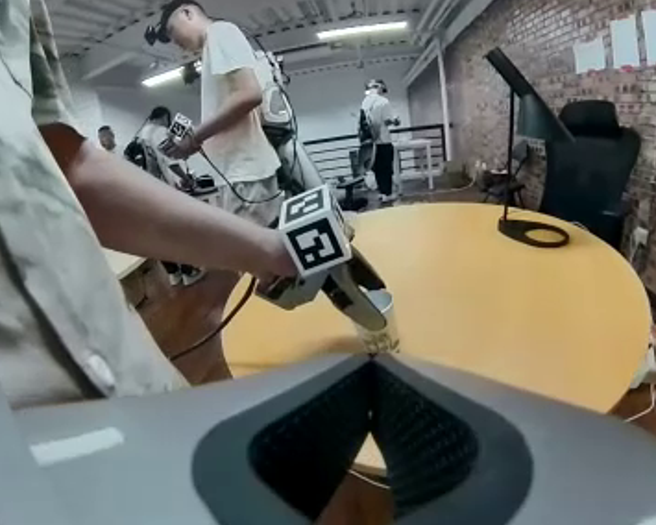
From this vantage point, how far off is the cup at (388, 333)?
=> ~0.41 m.
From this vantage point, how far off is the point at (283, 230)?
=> ~0.31 m.
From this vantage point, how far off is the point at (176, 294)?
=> ~2.52 m.
